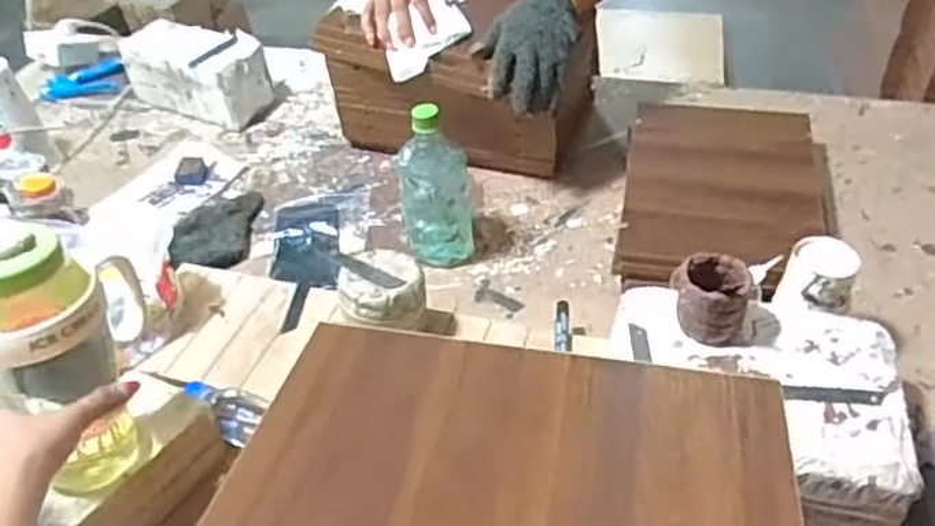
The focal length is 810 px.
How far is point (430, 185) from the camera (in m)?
0.931
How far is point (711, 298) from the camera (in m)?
0.723
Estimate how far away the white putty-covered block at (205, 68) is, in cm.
130.7
